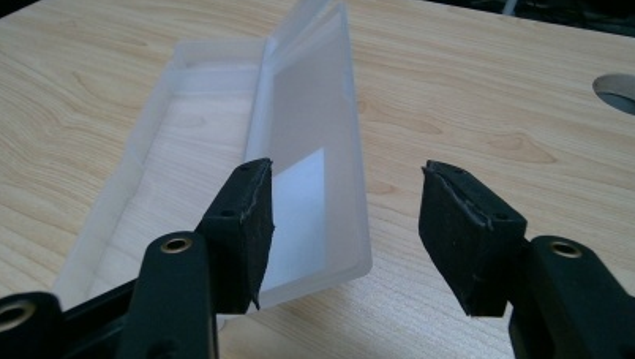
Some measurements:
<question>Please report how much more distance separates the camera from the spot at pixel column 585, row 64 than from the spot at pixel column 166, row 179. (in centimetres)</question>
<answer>5.6 cm</answer>
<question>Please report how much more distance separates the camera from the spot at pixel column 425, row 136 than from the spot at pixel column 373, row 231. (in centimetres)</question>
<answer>4.1 cm</answer>
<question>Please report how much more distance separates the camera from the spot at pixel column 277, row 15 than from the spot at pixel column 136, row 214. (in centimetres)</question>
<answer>13.8 cm</answer>
